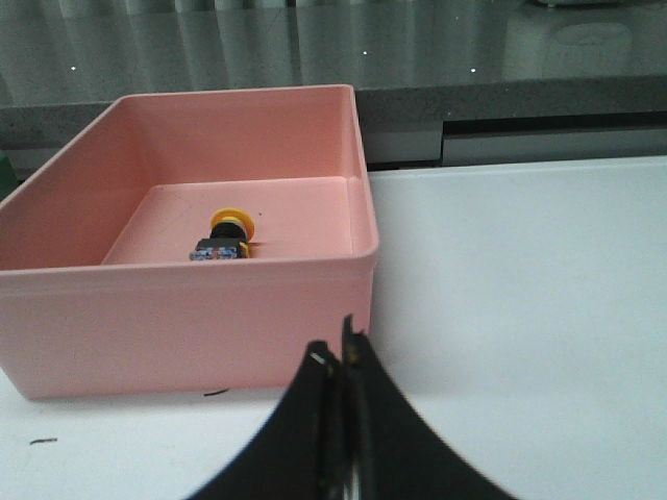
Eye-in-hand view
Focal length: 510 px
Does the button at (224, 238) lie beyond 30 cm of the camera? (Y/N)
Y
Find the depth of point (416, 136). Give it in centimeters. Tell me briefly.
Approximately 57.9 cm.
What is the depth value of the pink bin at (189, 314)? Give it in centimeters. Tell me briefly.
28.3 cm.
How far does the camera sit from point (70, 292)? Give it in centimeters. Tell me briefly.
About 27.2 cm.
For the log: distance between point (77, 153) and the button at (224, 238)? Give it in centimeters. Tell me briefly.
Best guess: 14.1 cm.
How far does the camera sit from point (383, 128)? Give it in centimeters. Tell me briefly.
57.2 cm, roughly.
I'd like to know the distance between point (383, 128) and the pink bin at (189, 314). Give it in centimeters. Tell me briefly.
36.0 cm
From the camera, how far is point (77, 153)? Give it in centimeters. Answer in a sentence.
I'd say 42.4 cm.
